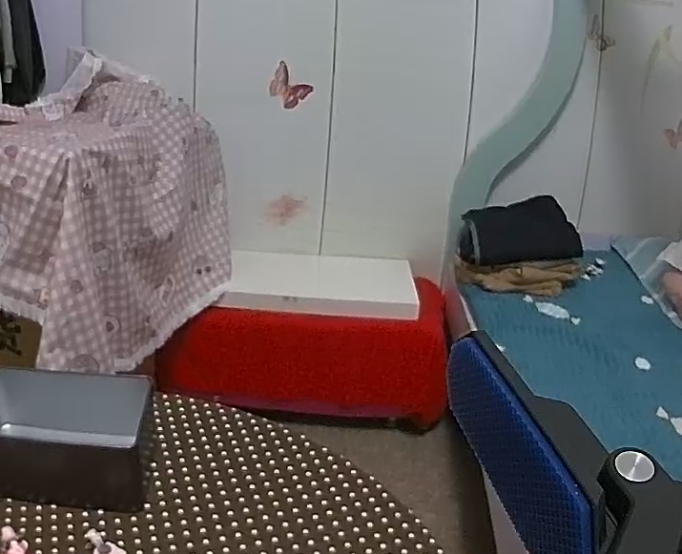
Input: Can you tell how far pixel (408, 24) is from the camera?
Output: 153.2 centimeters
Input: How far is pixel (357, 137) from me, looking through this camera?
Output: 166.1 centimeters
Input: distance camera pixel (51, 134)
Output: 108.2 centimeters
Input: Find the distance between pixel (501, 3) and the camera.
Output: 150.2 centimeters
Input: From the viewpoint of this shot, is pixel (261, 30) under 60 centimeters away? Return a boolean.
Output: False
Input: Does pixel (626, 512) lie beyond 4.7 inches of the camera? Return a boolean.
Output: False
